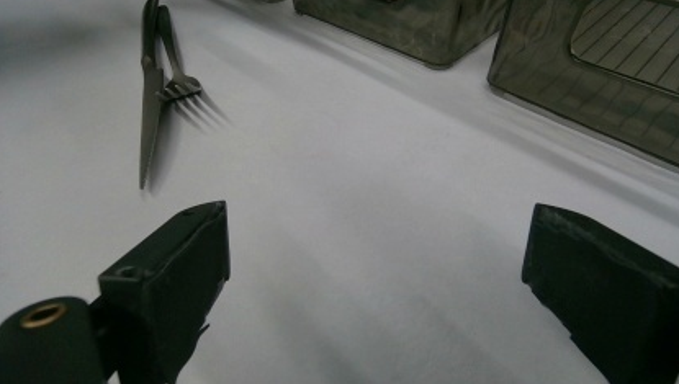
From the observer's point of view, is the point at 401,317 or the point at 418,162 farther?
the point at 418,162

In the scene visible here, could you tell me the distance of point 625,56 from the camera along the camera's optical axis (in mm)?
210

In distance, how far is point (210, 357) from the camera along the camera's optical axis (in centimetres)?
12.2

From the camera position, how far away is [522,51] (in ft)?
0.574

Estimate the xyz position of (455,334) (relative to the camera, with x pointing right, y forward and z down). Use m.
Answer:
(0.039, 0.120, 0.048)

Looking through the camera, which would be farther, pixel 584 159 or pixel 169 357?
pixel 584 159

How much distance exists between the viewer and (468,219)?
149 millimetres

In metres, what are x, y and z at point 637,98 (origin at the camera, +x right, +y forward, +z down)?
(0.128, 0.151, -0.040)

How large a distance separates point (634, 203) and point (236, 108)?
0.204 meters

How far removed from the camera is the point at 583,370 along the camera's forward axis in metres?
0.110

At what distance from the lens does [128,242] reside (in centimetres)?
15.7

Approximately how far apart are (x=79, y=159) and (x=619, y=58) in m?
0.317

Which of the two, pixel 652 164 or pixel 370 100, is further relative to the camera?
pixel 370 100

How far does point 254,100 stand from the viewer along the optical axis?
0.217m

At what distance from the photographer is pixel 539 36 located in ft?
0.542

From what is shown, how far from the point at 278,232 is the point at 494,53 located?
0.482 feet

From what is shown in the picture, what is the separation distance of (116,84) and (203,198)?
14.0 centimetres
